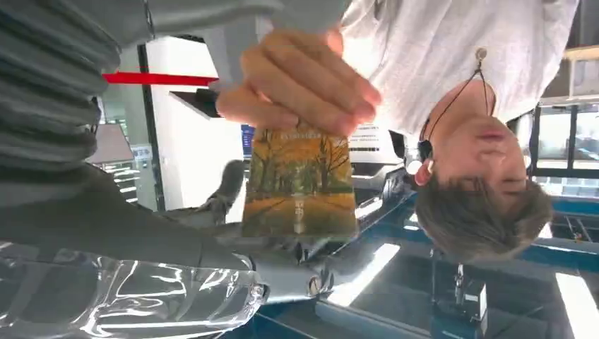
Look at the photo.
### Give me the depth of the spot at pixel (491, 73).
52.0 cm, roughly.

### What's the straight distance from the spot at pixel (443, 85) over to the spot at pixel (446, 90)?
Roughly 1.1 cm.

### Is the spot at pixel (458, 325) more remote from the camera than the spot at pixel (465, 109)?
Yep

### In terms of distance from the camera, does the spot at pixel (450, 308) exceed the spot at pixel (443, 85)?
Yep

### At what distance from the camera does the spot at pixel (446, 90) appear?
The depth is 53.8 cm.

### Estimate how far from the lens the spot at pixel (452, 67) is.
I'd say 52.5 cm.

